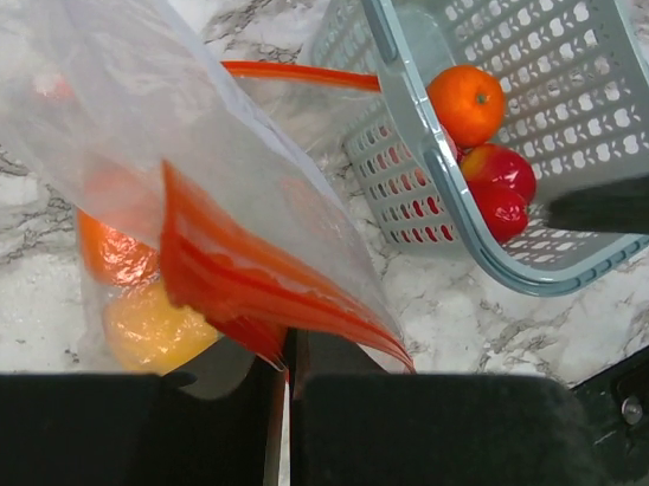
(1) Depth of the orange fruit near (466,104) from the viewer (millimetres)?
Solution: The depth is 412 millimetres.
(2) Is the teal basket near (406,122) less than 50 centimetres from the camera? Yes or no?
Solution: Yes
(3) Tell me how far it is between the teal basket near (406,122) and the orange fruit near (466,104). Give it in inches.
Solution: approx 5.9 inches
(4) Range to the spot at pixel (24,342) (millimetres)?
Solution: Estimated at 344 millimetres.
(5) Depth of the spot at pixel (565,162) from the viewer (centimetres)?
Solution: The depth is 41.6 centimetres.
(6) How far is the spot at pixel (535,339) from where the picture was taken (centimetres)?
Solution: That's 49.8 centimetres.
